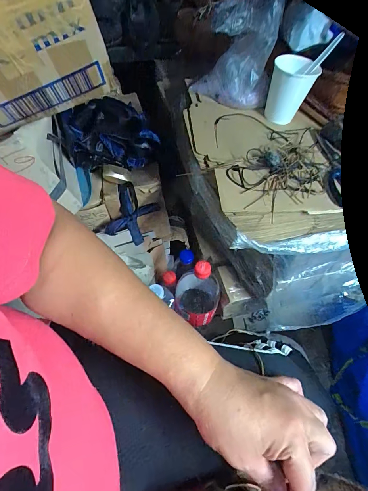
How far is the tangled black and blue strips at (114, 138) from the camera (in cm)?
51.6
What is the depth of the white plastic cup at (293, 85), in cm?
48.7
